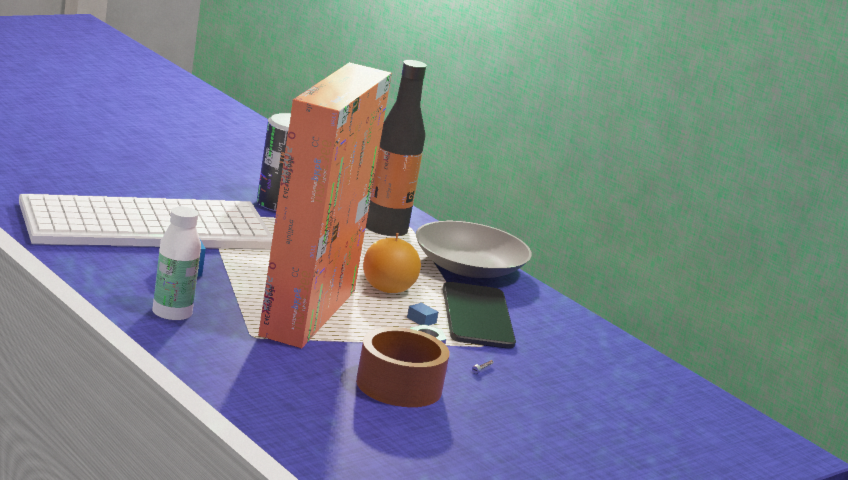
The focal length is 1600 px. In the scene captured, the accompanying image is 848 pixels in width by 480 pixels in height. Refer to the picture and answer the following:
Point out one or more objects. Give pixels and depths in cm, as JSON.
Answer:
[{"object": "phone", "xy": [478, 315], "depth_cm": 191.7}, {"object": "bottle", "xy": [399, 157], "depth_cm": 208.9}]

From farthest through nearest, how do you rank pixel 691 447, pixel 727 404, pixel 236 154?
pixel 236 154 → pixel 727 404 → pixel 691 447

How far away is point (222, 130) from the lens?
2417 millimetres

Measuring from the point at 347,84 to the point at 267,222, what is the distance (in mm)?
387

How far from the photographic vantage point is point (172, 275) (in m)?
1.764

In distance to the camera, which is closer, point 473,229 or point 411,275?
point 411,275

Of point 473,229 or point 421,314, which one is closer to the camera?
point 421,314

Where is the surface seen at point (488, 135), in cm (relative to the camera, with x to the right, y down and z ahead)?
(10.0, -16.2, 247.5)

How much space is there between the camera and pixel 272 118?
2.117 meters

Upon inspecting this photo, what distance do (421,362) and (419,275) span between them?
28.4 cm

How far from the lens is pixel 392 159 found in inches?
82.32

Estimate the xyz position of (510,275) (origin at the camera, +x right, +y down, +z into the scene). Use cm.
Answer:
(11.2, 4.6, 207.7)

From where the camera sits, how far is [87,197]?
2.028m

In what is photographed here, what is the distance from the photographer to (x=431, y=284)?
200.2cm

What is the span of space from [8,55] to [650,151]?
1060 millimetres

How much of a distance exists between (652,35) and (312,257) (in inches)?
27.78

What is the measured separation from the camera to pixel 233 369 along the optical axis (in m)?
1.698

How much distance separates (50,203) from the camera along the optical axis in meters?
1.989
